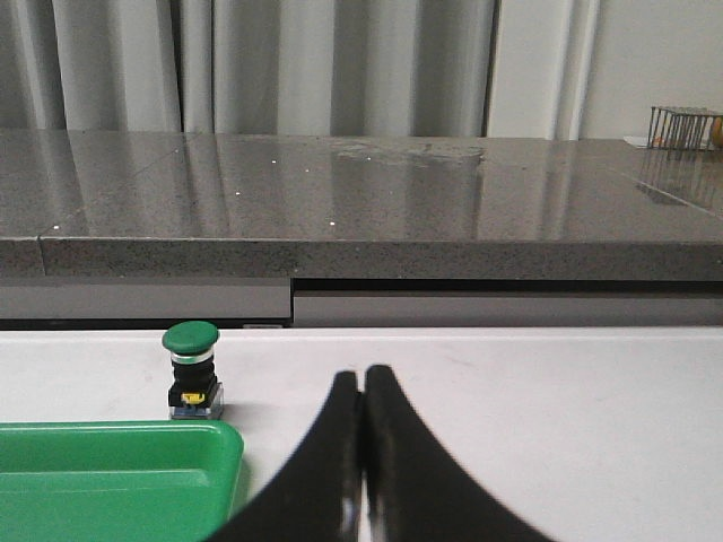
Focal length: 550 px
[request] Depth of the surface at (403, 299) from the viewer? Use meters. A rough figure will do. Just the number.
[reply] 0.57
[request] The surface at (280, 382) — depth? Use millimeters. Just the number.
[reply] 476
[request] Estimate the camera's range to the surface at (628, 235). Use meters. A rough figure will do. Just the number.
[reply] 0.55
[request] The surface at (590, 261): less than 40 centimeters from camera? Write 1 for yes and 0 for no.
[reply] 0
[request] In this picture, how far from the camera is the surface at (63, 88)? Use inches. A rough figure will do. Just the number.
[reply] 43
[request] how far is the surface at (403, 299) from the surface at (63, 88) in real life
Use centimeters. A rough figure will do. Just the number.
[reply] 89
